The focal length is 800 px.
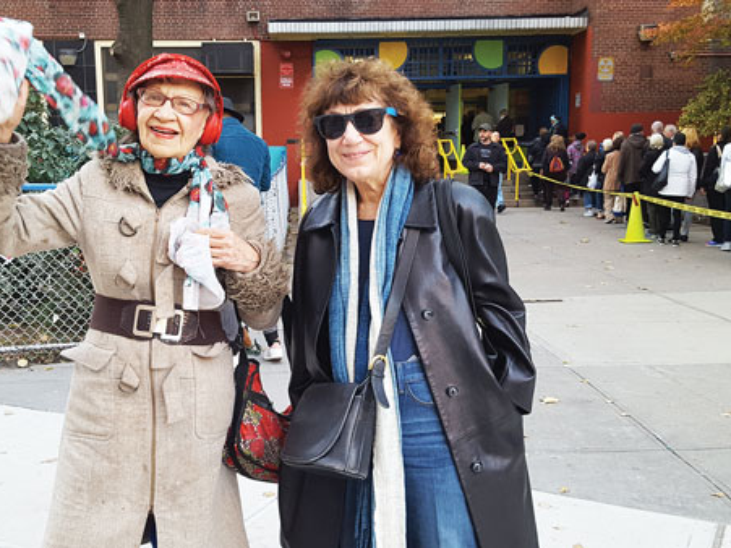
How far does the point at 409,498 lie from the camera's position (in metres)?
2.23

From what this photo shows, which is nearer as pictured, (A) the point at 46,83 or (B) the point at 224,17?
(A) the point at 46,83

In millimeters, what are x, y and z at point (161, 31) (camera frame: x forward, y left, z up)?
(19184, 4940, 5865)

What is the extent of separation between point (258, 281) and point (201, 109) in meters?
0.51

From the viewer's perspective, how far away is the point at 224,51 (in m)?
19.3

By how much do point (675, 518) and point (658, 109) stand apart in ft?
58.1

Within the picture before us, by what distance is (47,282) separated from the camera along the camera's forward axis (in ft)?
20.4

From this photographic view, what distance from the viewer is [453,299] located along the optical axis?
7.29 feet

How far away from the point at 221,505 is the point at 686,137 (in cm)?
1286

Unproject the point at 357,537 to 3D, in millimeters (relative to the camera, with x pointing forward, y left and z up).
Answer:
(2305, 24, -756)

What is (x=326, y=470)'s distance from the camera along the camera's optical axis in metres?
2.11

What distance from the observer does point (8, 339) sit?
620 cm

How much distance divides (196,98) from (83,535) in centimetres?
124

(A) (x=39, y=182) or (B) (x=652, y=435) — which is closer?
(B) (x=652, y=435)

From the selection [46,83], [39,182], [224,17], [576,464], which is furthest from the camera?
[224,17]

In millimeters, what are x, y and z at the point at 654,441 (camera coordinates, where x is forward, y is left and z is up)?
(4609, -1620, -944)

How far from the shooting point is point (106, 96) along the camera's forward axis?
19.5 metres

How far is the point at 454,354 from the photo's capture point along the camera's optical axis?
7.18 ft

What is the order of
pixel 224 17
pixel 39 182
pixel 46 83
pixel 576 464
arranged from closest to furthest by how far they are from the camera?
pixel 46 83 < pixel 576 464 < pixel 39 182 < pixel 224 17

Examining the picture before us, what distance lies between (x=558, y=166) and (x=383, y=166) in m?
15.9

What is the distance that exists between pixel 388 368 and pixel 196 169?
77 cm

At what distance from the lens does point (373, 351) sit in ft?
7.19

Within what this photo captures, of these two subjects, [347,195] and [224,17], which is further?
[224,17]
